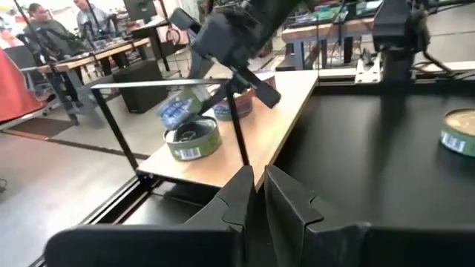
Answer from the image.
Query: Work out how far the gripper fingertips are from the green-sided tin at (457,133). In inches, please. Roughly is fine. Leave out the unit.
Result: 14
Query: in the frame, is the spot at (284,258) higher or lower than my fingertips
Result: lower
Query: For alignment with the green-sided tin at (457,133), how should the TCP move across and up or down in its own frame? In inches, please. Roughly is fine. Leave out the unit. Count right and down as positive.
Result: 11, 2
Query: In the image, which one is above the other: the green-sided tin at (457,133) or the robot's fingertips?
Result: the green-sided tin at (457,133)
